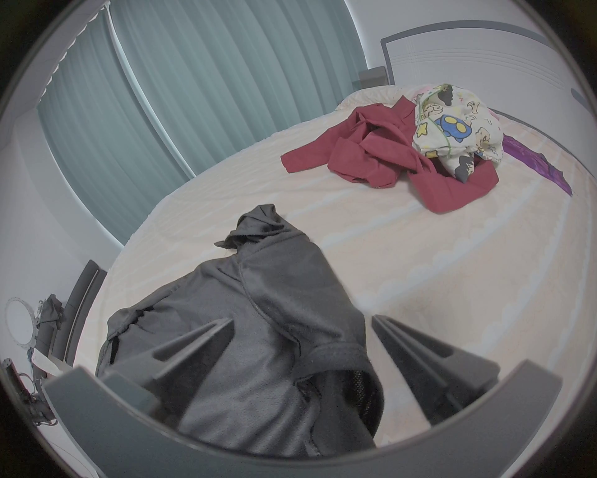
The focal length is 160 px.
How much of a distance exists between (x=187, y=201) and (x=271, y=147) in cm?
42.6

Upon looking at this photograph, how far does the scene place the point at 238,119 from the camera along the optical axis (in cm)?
107.0

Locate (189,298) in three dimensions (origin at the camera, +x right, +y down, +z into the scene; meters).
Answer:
(-0.135, 0.074, 0.169)

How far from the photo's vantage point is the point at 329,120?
67.6cm

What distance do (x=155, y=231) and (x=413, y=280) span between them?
767 mm

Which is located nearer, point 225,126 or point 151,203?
point 225,126

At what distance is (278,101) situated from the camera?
3.396 feet

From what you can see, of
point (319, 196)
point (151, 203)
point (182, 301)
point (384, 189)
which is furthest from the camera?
point (151, 203)

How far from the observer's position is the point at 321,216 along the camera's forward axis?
0.695 feet

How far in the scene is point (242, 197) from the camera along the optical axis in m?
0.355

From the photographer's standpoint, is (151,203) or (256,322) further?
(151,203)

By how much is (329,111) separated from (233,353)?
1.654 metres

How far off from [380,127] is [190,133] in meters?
1.497

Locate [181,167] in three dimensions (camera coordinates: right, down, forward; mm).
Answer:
(-1050, -646, 1187)

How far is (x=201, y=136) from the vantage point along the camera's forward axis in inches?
42.58

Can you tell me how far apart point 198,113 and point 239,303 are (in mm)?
1528

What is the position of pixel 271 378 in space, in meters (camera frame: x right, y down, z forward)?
(-0.020, 0.106, 0.098)

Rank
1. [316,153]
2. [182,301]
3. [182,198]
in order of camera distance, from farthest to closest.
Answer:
1. [182,198]
2. [316,153]
3. [182,301]

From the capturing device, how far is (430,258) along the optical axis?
12.2cm

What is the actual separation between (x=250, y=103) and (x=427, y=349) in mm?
1527

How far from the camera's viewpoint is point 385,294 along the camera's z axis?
119 millimetres

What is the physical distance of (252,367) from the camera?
10.6cm

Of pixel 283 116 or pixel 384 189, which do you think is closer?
pixel 384 189
